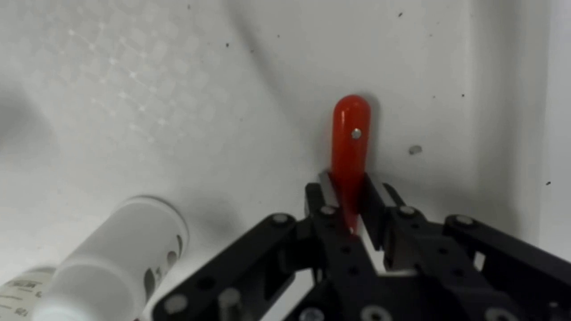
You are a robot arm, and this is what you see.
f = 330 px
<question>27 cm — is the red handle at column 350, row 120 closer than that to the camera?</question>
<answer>Yes.</answer>
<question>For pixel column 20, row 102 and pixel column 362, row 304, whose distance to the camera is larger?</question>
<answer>Pixel column 20, row 102.</answer>
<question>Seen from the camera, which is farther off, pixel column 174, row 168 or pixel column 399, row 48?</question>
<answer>Pixel column 174, row 168.</answer>
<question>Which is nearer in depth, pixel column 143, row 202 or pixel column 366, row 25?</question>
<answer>Pixel column 366, row 25.</answer>
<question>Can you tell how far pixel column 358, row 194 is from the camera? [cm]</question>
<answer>16.7 cm.</answer>
